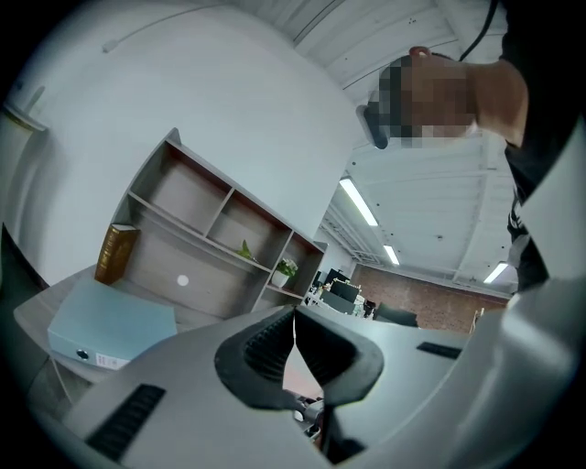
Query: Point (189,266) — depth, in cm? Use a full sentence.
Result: Relative to the camera, point (189,266) sits at a depth of 50.3 centimeters.
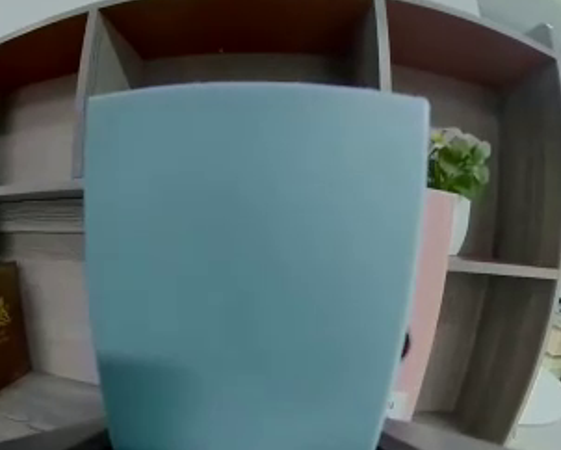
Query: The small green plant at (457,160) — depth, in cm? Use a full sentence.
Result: Relative to the camera, the small green plant at (457,160) sits at a depth of 28.4 centimeters.
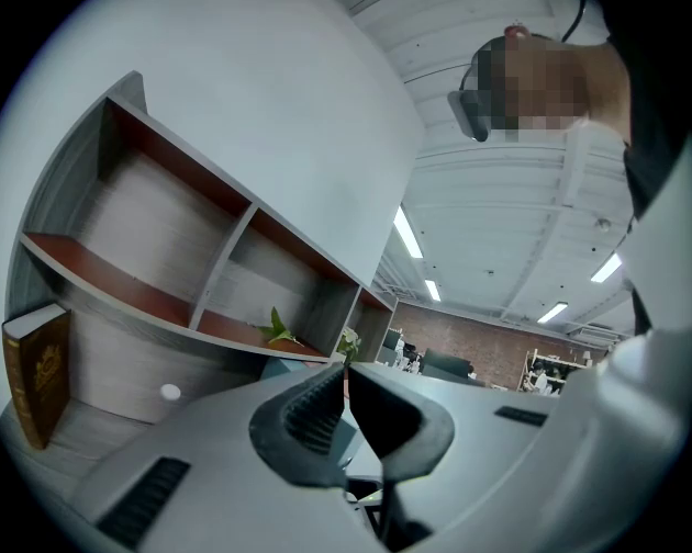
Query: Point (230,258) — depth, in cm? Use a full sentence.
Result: Relative to the camera, point (230,258) sits at a depth of 30.6 centimeters.
